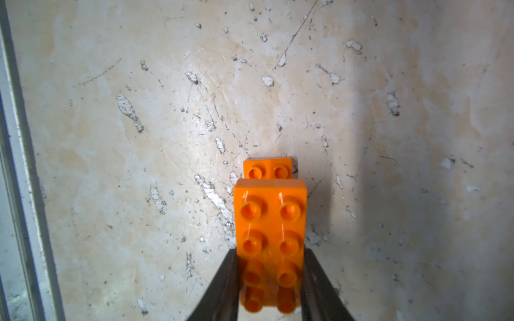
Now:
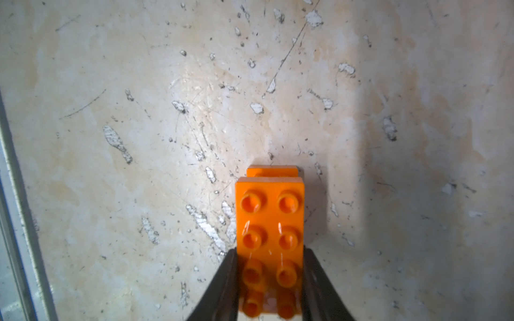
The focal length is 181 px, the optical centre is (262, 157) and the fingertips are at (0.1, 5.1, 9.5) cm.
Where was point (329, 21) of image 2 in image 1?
[338, 0]
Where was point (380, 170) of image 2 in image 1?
[383, 144]
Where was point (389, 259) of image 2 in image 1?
[391, 232]
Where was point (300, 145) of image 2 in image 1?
[307, 118]
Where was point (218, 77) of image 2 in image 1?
[231, 49]
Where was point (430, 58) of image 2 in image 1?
[432, 38]
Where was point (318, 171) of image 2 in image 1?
[324, 144]
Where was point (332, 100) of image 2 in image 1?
[340, 75]
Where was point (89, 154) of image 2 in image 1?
[101, 122]
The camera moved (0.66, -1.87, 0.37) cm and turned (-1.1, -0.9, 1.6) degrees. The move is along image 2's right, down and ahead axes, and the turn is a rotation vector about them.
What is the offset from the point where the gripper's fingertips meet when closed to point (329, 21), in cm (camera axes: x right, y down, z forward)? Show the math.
Match in image 1: (338, 0)
Lens distortion: small
Corrected for the turn = (338, 0) rotated by (1.1, 0.9, -1.6) degrees = (338, -9)
Shift in y = -9 - 21 = -30 px
Pixels from centre = -9 - 157 = -166 px
Depth = (focal length × move down - pixels from centre × move ahead) / shift = (181 × (-1.87) - (-166) × 0.37) / (-30) = (-338.47 - (-61.42)) / (-30) = -277.05 / (-30) = 9.2 cm
Right of the camera ≈ 3.4 cm
Down from the camera ≈ -6.5 cm
From the fingertips = (right, down, depth) - fingertips = (3.4, -6.5, 9.2) - (0.1, 5.1, 9.5) = (3.3, -11.6, -0.3) cm
If I closed now, would that point be between the fingertips? no
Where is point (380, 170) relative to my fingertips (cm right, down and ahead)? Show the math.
Match in image 1: (383, 144)
Lens distortion: small
Corrected for the turn = (383, 144) rotated by (1.1, 0.9, -1.6) degrees = (387, 137)
Shift in y = 137 - 170 = -33 px
Pixels from centre = 137 - 157 = -20 px
Depth = (focal length × move down - pixels from centre × move ahead) / shift = (181 × (-1.87) - (-20) × 0.37) / (-33) = (-338.47 - (-7.4)) / (-33) = -331.07 / (-33) = 10.0 cm
Right of the camera = (x - centre x) × depth / focal length = (380 - 262) × 10.0 / 181 = 6.5 cm
Down from the camera = (y - centre y) × depth / focal length = (170 - 157) × 10.0 / 181 = 0.7 cm
From the fingertips = (right, down, depth) - fingertips = (6.5, 0.7, 10.0) - (0.1, 5.1, 9.5) = (6.4, -4.4, 0.5) cm
If I closed now, would that point be between the fingertips? no
